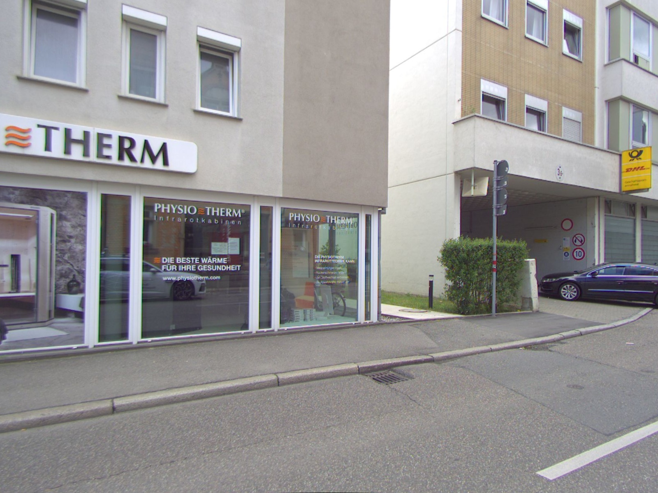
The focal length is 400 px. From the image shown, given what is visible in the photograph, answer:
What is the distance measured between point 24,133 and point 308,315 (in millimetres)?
5675

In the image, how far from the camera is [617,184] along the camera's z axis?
55.4 feet

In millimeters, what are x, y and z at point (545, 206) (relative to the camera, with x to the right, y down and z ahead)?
(10506, -1851, 19641)

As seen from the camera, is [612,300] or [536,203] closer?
[612,300]

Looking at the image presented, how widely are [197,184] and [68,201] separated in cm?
193

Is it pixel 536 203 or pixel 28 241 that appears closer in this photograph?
pixel 28 241

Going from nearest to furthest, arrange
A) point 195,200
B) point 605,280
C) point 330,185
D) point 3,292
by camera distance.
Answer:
point 3,292, point 195,200, point 330,185, point 605,280

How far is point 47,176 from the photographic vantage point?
6.15 m

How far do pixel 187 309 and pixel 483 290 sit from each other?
7.99 m

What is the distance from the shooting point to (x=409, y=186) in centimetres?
1522

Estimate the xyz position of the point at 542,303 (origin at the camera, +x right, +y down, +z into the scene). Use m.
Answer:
(6.43, 1.65, 12.15)

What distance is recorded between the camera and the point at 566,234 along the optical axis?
18698mm

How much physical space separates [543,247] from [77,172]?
1970 centimetres

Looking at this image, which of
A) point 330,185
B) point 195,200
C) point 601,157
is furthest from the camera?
point 601,157

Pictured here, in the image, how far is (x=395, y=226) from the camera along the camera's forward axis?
628 inches

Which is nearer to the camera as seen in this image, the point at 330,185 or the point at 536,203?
the point at 330,185

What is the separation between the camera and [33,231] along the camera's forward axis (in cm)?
607

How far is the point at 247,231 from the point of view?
769 centimetres

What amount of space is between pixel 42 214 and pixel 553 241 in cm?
2000

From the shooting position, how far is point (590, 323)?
9.00 metres

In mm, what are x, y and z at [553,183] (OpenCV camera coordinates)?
(8834, -2371, 15890)

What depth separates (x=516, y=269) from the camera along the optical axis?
11246 millimetres

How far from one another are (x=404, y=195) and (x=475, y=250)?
19.8ft
